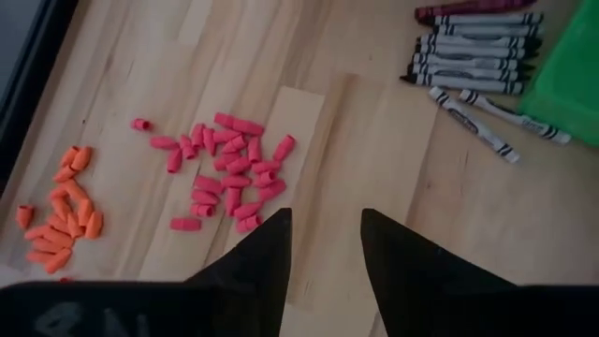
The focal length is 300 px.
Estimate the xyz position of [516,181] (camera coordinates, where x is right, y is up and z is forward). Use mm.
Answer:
(163, -8, 229)

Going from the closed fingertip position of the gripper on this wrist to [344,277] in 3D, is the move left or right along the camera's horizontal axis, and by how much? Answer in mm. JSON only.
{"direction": "right", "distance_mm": 25}

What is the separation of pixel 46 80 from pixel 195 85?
175 mm

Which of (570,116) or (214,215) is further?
(214,215)

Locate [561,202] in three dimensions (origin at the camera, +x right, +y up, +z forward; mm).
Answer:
(192, -23, 221)

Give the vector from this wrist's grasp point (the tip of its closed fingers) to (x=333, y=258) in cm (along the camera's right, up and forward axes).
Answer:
(1.6, -5.2, 13.6)

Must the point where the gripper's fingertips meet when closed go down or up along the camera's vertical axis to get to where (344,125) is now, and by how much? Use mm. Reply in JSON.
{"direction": "up", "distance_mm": 57}

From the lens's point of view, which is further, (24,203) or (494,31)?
(24,203)

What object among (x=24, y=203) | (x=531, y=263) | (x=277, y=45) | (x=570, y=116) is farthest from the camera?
(x=24, y=203)

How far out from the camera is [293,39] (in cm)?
27.6

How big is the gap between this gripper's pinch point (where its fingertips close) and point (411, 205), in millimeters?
152

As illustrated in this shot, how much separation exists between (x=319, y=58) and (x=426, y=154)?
0.406 ft

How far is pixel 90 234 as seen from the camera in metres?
0.280

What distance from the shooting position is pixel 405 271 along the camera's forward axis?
7.2 cm

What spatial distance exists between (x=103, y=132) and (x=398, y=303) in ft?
1.062

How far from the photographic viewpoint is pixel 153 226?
0.911 ft

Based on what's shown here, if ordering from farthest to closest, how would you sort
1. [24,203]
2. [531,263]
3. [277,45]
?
[24,203], [277,45], [531,263]

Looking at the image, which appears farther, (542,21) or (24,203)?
(24,203)

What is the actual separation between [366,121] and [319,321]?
0.168 metres

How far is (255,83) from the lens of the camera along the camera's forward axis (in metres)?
0.277

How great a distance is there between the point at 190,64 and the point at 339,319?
266 millimetres

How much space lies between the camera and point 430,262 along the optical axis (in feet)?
0.219

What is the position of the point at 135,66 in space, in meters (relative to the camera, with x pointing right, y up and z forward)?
(-0.168, 0.105, 0.304)

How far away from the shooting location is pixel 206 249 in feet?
0.871

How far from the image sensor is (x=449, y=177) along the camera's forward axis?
0.238 metres

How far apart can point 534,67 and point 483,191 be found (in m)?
0.104

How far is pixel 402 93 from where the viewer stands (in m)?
0.252
